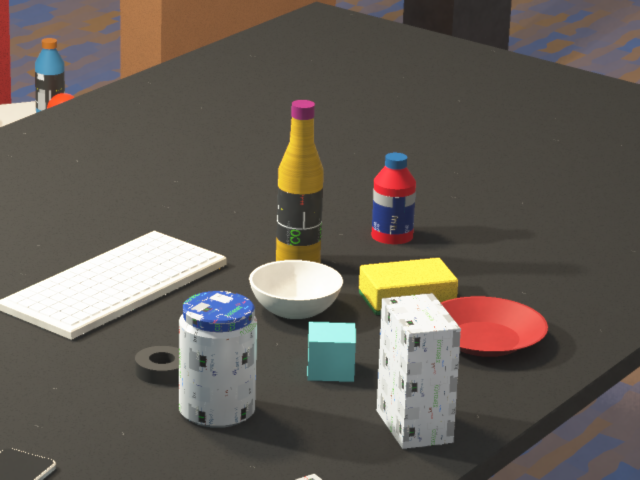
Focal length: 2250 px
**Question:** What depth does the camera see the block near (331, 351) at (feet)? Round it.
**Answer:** The depth is 9 feet.

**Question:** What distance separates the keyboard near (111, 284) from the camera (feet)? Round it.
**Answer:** 10 feet, roughly.

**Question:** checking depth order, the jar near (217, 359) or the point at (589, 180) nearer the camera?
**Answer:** That would be the jar near (217, 359).

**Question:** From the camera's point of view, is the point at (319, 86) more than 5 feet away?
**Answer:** Yes.

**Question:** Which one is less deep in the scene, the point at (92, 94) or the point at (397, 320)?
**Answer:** The point at (397, 320) is nearer.

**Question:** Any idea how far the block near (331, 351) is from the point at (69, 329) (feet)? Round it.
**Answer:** About 1 foot, straight-line.

